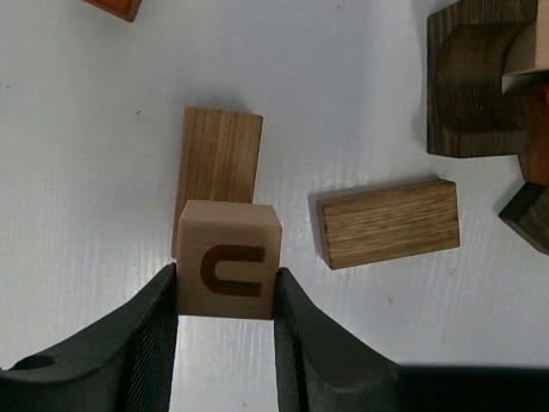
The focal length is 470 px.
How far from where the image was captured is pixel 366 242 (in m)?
0.20

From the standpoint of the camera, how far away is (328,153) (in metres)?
0.21

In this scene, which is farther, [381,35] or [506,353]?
[506,353]

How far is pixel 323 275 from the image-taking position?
0.725 ft

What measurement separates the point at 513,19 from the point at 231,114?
11.1 centimetres

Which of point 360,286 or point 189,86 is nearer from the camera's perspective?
point 189,86

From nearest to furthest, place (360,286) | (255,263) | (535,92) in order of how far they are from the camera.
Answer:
(255,263), (535,92), (360,286)

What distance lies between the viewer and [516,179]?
22.3cm

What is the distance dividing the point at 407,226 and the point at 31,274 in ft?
0.56

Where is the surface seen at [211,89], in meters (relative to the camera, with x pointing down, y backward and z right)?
(-0.050, -0.201, -0.027)

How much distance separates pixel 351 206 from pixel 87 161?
11.7 centimetres

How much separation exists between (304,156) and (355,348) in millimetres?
134

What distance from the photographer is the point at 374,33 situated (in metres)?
0.20

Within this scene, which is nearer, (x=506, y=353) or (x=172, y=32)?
(x=172, y=32)

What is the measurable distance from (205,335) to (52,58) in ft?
0.46

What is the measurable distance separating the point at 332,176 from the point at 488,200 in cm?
7.5

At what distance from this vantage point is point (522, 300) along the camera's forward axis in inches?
9.24

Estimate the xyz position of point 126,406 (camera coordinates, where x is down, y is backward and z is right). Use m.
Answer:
(0.036, -0.081, -0.027)

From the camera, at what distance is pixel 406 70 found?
0.21 metres

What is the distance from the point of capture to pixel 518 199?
0.723 ft

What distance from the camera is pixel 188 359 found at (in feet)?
0.72

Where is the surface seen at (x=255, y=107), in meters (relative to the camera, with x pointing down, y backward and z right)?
(-0.043, -0.204, -0.009)

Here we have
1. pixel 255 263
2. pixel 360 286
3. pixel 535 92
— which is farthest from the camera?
pixel 360 286
